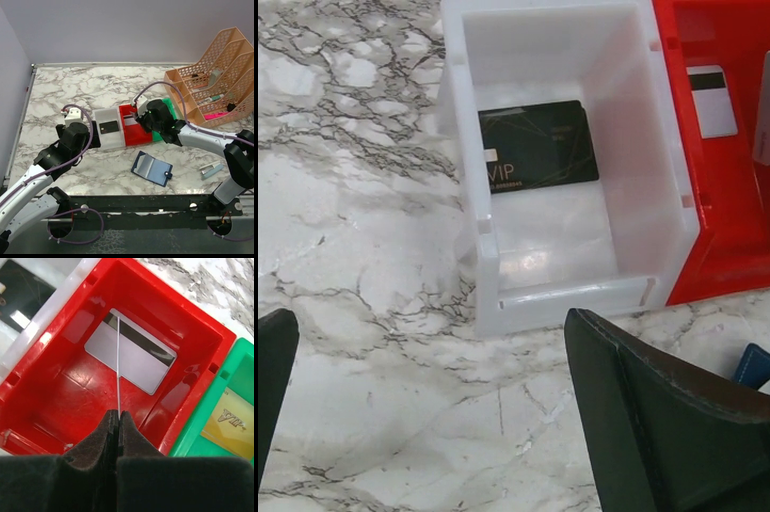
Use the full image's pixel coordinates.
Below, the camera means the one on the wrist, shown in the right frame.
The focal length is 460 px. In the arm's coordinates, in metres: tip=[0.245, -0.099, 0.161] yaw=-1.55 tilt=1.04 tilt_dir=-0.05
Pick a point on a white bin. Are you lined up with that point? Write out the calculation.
White bin: pixel (484, 228)
Going straight down, the gripper lands at: (411, 329)
Offset right in the picture ≈ 0.031 m
Offset up in the picture ≈ 0.047 m
Picture right, in the arm's axes = (cos(yaw), sin(yaw)) = (cos(-1.55), sin(-1.55)) = (0.021, -1.000)
Picture up, in the arm's axes = (-sin(yaw), cos(yaw)) = (1.000, 0.021)
Move = offset right * picture right + offset up * picture up = 0.031 * (0.021, -1.000) + 0.047 * (1.000, 0.021) = (0.048, -0.030) m
New position = tip + move = (0.245, -0.099) + (0.048, -0.030) = (0.293, -0.129) m
Distance to move = sqrt(0.048^2 + (-0.030)^2) = 0.057 m
Lined up (within 0.02 m)? 0.057 >= 0.02, so no
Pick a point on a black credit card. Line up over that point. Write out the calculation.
Black credit card: pixel (538, 146)
Going straight down, the gripper lands at: (411, 329)
Offset right in the picture ≈ 0.085 m
Offset up in the picture ≈ 0.124 m
Picture right, in the arm's axes = (cos(yaw), sin(yaw)) = (cos(-1.55), sin(-1.55)) = (0.021, -1.000)
Picture up, in the arm's axes = (-sin(yaw), cos(yaw)) = (1.000, 0.021)
Move = offset right * picture right + offset up * picture up = 0.085 * (0.021, -1.000) + 0.124 * (1.000, 0.021) = (0.126, -0.082) m
New position = tip + move = (0.245, -0.099) + (0.126, -0.082) = (0.371, -0.181) m
Distance to move = sqrt(0.126^2 + (-0.082)^2) = 0.150 m
Lined up before moving (within 0.02 m)? 0.150 >= 0.02, so no
